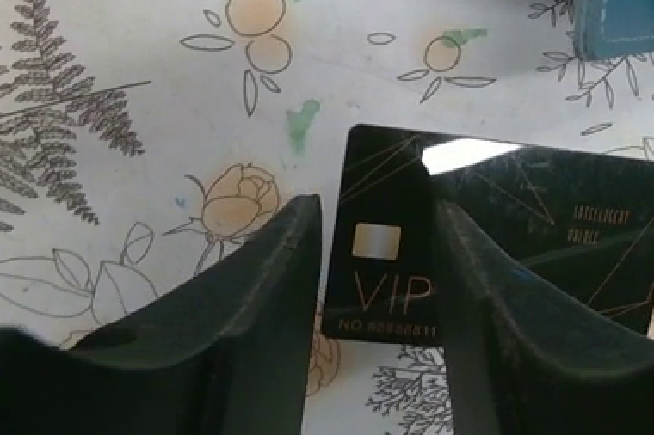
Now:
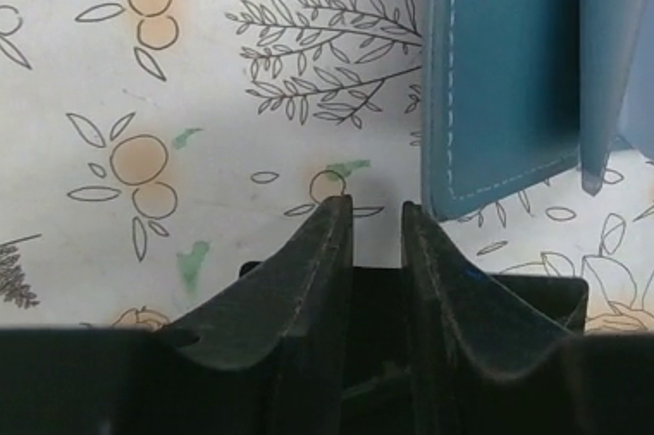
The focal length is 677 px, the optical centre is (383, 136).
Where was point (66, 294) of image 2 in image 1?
[172, 145]
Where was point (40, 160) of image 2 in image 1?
[154, 3]
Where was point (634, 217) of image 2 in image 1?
out of view
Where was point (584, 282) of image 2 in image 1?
out of view
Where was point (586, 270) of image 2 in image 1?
out of view
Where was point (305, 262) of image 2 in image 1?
on the gripper
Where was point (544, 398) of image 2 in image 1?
on the gripper
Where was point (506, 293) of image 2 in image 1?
on the gripper
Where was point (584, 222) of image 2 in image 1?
out of view
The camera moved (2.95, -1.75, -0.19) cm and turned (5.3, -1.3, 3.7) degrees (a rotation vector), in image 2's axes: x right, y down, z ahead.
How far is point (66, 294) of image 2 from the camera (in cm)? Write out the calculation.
Match in image 1: (172, 145)
Lens distortion: small
Without the rotation = (172, 145) rotated by (-5.3, 1.3, -3.7) degrees = (190, 221)
Disparity in x = 190 - 66 = 124 px
Pixels from centre = 190 - 383 = -193 px
Depth = (focal length × move right - pixels from centre × move ahead) / disparity = (677 × 2.95 - (-193) × (-0.19)) / 124 = (1997.15 - 36.67) / 124 = 1960.48 / 124 = 15.8 cm
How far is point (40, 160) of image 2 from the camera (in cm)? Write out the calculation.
Match in image 1: (154, 3)
Lens distortion: small
Without the rotation = (154, 3) rotated by (-5.3, 1.3, -3.7) degrees = (168, 82)
Disparity in x = 168 - 40 = 128 px
Pixels from centre = 168 - 383 = -215 px
Depth = (focal length × move right - pixels from centre × move ahead) / disparity = (677 × 2.95 - (-215) × (-0.19)) / 128 = (1997.15 - 40.85) / 128 = 1956.3 / 128 = 15.3 cm
